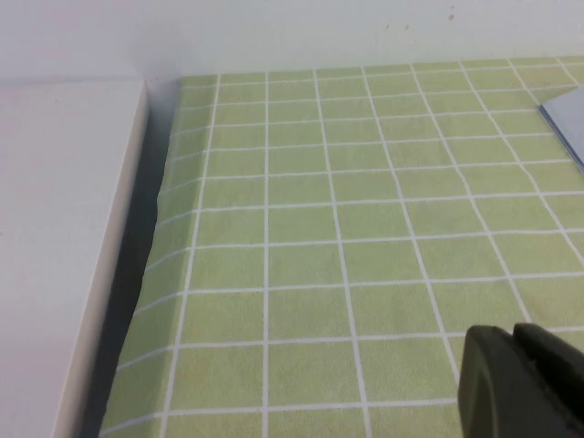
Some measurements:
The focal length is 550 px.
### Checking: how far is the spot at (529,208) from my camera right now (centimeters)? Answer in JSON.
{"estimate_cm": 39.3}

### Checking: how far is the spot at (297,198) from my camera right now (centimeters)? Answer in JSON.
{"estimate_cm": 41.2}

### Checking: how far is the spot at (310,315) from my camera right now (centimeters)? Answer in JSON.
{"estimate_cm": 32.2}

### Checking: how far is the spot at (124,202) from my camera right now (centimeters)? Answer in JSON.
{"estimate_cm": 44.6}

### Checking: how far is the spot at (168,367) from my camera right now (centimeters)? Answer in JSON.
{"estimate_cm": 29.8}

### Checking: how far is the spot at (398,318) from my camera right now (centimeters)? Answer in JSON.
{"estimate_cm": 31.8}

